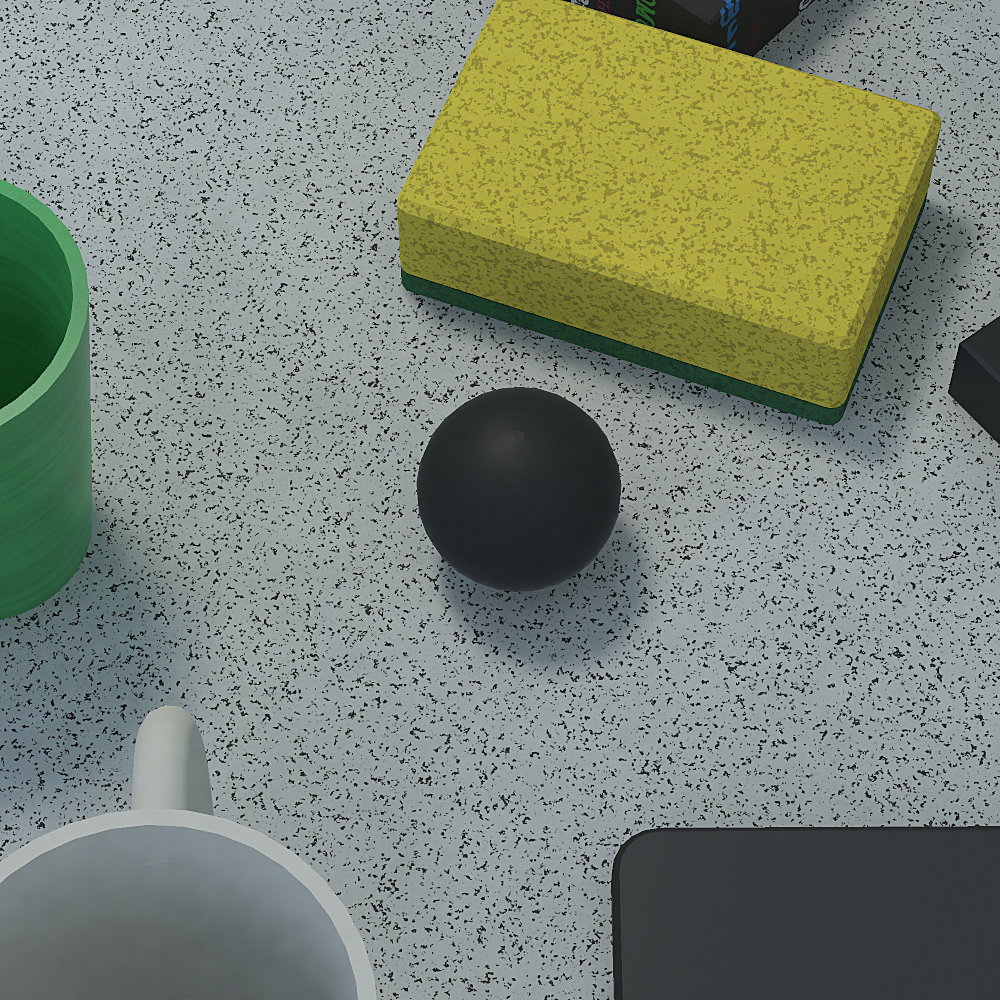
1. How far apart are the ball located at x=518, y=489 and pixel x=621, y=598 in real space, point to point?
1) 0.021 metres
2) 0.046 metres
2) 0.046 metres
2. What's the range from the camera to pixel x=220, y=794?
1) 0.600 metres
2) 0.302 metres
1) 0.600 metres
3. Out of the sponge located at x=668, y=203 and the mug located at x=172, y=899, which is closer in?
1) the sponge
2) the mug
2) the mug
